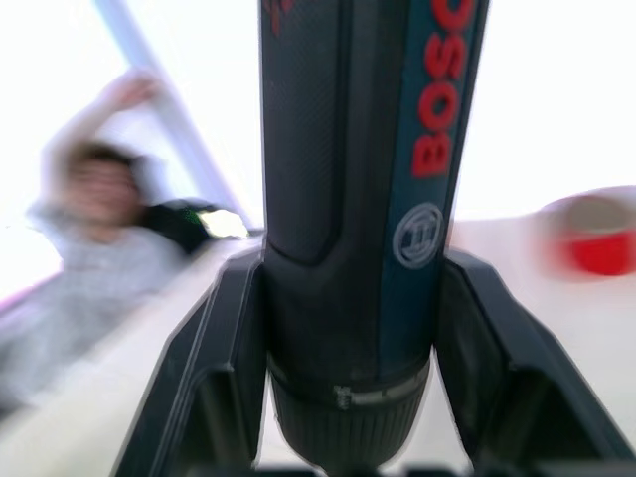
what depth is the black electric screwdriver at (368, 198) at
0.061 metres
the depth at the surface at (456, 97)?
0.060 metres
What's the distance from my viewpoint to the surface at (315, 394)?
0.079 metres
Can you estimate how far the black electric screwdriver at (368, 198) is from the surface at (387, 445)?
0.059 metres
